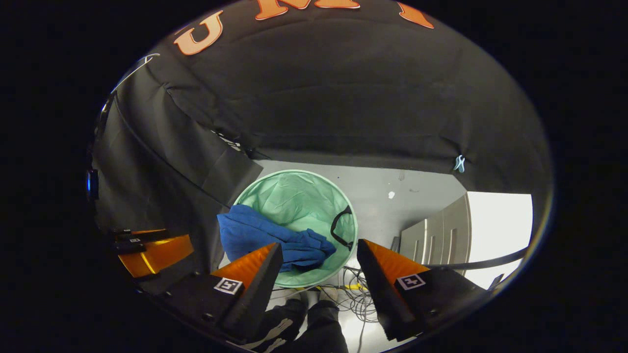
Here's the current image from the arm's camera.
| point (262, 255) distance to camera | 0.117 meters |
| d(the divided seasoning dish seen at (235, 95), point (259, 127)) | no divided seasoning dish visible |
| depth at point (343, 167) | 1.051 meters |
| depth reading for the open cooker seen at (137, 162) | no open cooker visible |
